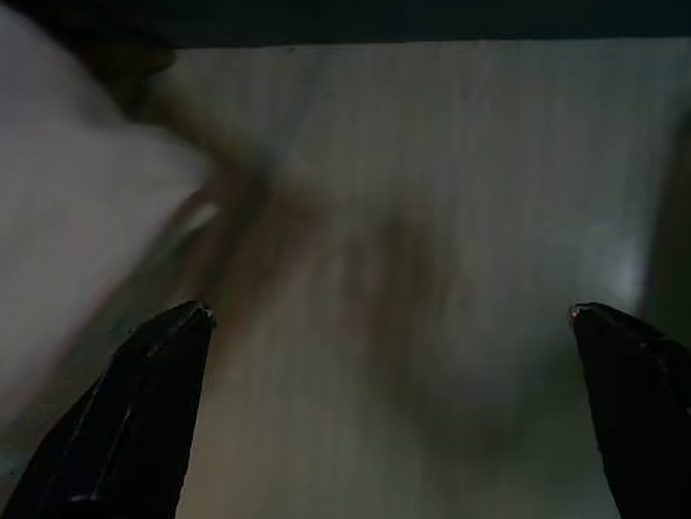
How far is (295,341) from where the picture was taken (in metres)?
0.637

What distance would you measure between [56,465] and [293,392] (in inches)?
22.58

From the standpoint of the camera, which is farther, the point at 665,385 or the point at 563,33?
the point at 563,33

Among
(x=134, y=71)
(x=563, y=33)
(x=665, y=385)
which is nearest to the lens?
(x=665, y=385)

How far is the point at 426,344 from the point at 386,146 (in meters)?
0.205

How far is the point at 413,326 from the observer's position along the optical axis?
1.943 ft

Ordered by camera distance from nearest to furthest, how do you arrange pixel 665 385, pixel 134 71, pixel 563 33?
pixel 665 385 < pixel 563 33 < pixel 134 71

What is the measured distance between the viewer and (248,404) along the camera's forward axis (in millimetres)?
655

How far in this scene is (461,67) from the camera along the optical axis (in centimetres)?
59.9

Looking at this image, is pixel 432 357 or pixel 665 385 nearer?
pixel 665 385

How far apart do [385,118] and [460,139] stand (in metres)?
0.084

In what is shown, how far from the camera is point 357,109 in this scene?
638mm

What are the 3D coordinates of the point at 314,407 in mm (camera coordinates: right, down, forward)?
(-32, 153, 621)

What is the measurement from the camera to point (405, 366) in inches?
23.28

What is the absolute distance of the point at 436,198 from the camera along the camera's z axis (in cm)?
59.4

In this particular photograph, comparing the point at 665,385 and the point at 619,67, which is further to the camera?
the point at 619,67

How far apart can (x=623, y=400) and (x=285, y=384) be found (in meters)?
0.564

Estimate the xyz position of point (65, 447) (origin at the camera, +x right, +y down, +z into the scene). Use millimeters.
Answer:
(-35, 23, 74)

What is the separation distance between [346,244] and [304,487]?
25.6cm

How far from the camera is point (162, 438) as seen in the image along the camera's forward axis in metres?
0.087

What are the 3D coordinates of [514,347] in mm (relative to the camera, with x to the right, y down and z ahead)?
(157, 81, 557)

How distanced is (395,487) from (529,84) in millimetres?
410

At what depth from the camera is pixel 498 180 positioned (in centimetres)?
57.4
